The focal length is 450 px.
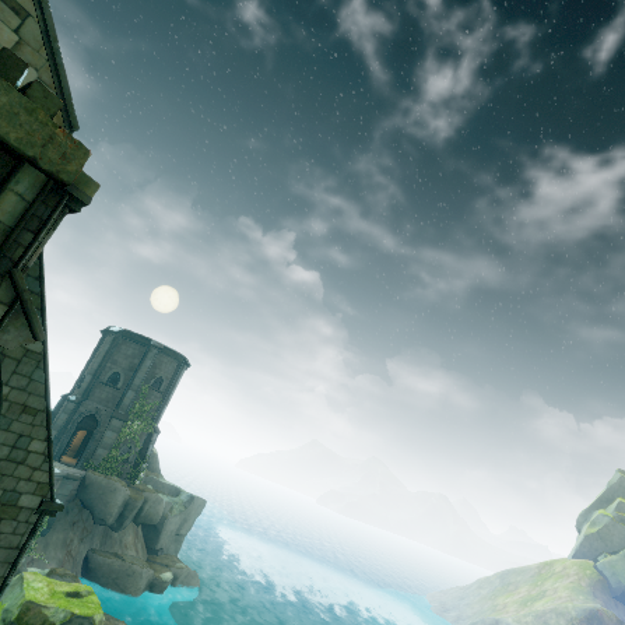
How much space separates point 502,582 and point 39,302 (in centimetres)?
7047

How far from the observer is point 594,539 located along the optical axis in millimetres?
58681

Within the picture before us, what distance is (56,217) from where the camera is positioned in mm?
7437

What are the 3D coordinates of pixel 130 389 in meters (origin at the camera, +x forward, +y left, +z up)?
(32.92, 13.03, -5.48)

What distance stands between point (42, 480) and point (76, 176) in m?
7.83

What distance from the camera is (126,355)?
3384 cm

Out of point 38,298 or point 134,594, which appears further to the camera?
point 134,594

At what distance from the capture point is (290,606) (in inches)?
2524

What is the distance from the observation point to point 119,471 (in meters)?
32.2

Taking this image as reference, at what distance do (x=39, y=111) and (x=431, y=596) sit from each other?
265 ft

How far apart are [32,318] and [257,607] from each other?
67.7 metres

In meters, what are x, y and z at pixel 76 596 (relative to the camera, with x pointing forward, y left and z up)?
(16.89, 8.58, -10.32)

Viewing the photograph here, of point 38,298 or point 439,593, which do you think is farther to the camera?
point 439,593

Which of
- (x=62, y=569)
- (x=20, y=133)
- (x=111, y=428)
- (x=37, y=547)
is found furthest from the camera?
(x=111, y=428)

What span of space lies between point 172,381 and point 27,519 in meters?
25.2

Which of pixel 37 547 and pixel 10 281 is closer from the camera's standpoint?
pixel 10 281

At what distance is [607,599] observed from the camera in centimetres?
5094

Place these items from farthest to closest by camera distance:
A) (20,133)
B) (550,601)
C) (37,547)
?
(550,601), (37,547), (20,133)

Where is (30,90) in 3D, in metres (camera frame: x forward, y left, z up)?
(6.76, 4.18, 3.31)

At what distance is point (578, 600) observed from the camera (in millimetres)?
48854

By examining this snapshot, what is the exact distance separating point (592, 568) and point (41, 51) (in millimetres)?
71747

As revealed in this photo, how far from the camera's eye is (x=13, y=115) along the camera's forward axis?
6.60 metres

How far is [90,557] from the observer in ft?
90.2
